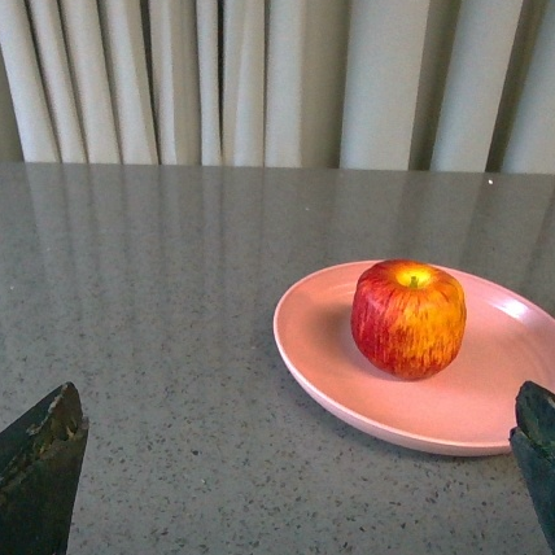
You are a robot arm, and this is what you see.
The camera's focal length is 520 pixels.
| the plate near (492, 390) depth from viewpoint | 32.4cm. |
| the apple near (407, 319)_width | 6.7cm. |
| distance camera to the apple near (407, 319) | 29.6cm. |
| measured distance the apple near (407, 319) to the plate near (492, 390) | 8.3cm. |
